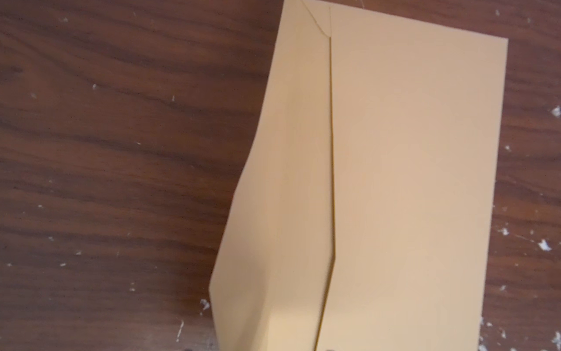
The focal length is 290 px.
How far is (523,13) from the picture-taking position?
163 millimetres

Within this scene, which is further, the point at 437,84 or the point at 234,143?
the point at 437,84

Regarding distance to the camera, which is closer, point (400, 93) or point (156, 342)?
point (156, 342)

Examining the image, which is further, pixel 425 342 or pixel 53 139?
pixel 425 342

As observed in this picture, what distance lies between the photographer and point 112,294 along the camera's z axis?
0.394 ft

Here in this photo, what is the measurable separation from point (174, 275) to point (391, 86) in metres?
0.130

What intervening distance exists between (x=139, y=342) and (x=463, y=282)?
6.23 inches

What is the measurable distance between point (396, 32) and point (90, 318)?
7.26 inches

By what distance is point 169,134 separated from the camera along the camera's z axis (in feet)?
0.409

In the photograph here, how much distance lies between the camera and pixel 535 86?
16.5 cm

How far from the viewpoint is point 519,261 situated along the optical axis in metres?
0.166

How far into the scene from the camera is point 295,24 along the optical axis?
134mm

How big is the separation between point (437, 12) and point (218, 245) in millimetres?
149

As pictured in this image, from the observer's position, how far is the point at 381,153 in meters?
0.144

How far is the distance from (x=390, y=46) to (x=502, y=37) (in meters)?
0.064

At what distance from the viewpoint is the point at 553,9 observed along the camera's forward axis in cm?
16.7

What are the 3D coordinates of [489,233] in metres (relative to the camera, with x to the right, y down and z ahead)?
(0.106, 0.028, 0.160)

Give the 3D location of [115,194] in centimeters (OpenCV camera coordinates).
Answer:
(-7.1, 0.8, 12.0)

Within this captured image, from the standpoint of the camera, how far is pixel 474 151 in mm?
156

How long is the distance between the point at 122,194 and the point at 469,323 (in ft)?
0.589

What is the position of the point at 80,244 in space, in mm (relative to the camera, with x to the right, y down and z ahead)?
(-86, 28, 117)
